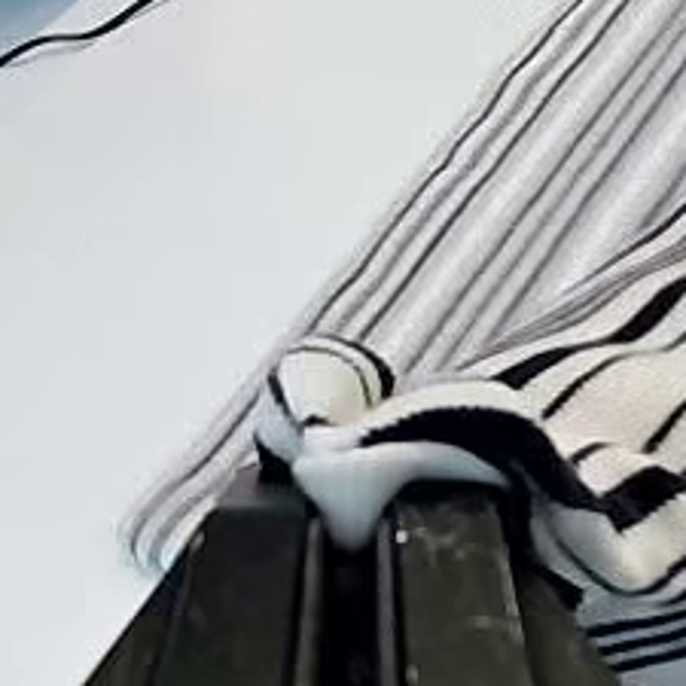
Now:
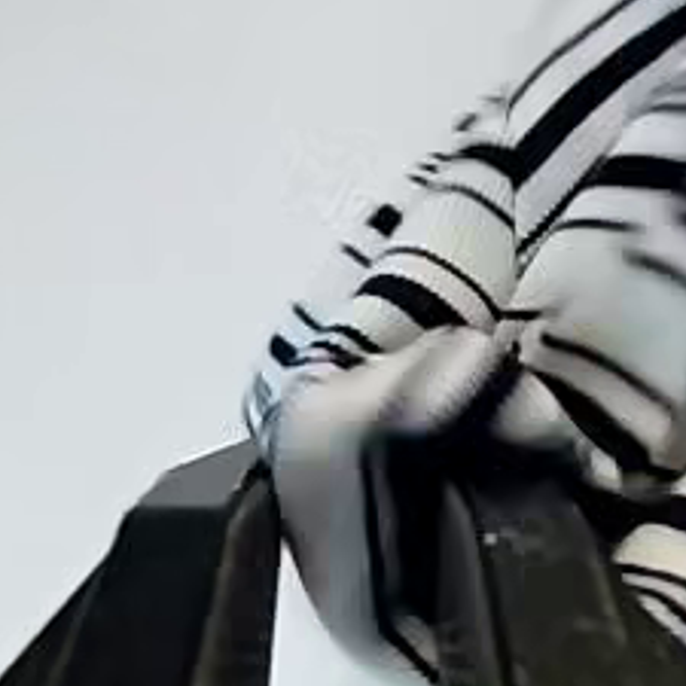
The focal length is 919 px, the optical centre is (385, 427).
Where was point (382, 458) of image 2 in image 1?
moved
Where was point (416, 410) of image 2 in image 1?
moved
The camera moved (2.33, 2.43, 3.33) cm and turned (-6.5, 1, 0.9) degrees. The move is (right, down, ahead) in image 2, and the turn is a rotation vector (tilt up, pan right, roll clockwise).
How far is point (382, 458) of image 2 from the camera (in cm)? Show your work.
Match in image 1: it moved, so can't triangulate
Depth by eye ~ 8.1 cm
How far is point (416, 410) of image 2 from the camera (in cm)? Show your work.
Match in image 1: it moved, so can't triangulate
Depth by eye ~ 8.0 cm
